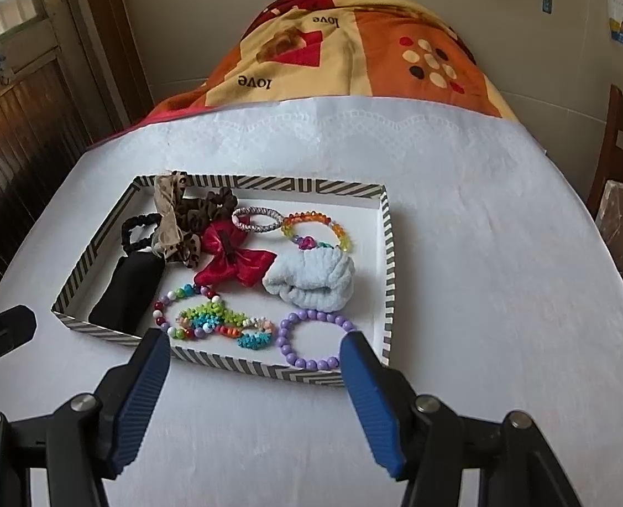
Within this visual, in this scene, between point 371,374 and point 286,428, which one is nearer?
point 371,374

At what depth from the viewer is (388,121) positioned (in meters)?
0.448

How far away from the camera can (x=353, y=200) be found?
1.331ft

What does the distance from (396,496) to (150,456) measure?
7.98 inches

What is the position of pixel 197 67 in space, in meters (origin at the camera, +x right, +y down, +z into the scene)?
(-0.271, -0.472, 0.725)

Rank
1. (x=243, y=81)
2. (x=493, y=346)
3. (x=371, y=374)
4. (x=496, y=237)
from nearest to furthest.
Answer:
(x=371, y=374) < (x=493, y=346) < (x=496, y=237) < (x=243, y=81)

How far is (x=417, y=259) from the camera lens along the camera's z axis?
14.20 inches

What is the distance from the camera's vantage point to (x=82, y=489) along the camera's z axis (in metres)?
0.042

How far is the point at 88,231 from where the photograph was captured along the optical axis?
1.282 ft

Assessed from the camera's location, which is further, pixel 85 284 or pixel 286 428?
pixel 85 284

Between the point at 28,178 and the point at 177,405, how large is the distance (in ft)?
1.780

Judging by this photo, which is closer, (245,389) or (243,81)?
(245,389)

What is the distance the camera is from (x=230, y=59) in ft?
1.887

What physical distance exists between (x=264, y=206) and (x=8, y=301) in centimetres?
37.3

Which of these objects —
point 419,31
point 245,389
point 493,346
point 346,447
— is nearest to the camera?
point 346,447

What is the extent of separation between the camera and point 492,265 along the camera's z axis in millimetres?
352

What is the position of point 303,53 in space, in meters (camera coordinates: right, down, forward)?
(-0.002, -0.332, 0.495)

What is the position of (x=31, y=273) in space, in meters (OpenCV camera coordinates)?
(-0.375, 0.029, 0.342)

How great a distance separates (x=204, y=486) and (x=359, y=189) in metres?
0.344

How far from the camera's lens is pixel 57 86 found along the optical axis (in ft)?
1.600

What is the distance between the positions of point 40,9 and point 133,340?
2.241ft

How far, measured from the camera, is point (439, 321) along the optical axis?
12.25 inches

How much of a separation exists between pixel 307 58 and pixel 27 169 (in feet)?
1.823
